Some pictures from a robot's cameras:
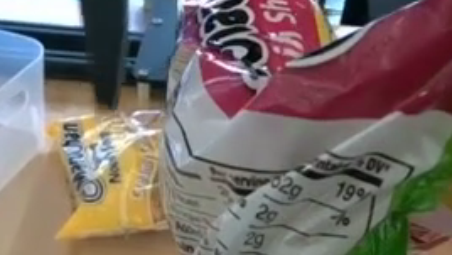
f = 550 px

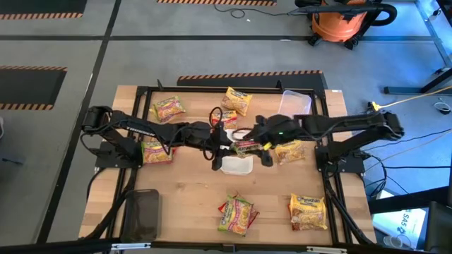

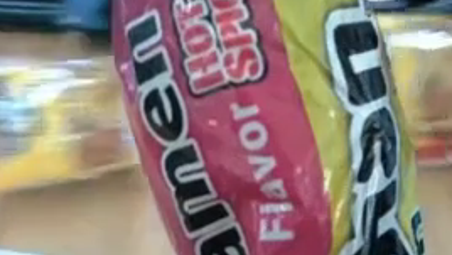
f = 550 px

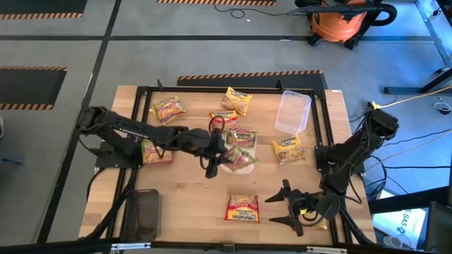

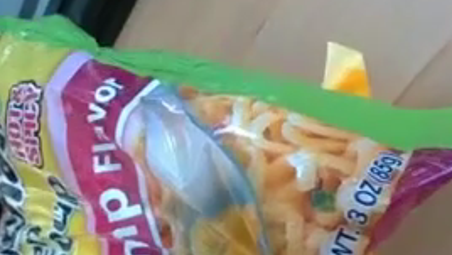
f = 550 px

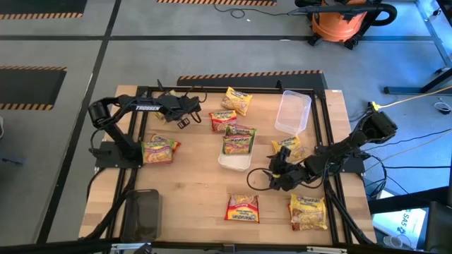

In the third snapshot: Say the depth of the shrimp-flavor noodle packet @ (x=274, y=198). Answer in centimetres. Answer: 6.5
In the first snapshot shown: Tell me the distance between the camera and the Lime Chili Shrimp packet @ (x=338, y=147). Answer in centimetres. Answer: 6.3
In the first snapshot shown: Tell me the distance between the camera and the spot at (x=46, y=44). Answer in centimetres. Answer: 56.1
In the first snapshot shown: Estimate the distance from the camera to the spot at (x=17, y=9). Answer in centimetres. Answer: 60.2
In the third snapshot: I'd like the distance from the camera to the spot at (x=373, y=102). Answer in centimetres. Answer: 7.2
